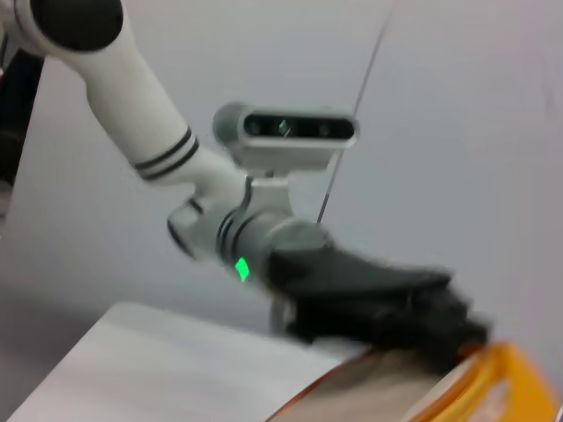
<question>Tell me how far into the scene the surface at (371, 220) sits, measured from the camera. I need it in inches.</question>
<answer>The depth is 31.2 inches.</answer>
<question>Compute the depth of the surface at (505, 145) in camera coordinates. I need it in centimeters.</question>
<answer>77.1 centimeters.</answer>
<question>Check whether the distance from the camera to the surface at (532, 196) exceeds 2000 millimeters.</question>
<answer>No</answer>
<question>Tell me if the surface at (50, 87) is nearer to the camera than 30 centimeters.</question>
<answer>No</answer>
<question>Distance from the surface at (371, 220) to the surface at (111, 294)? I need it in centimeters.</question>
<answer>It's about 37.6 centimeters.</answer>
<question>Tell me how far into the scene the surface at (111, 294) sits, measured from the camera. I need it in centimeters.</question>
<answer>Approximately 77.2 centimeters.</answer>
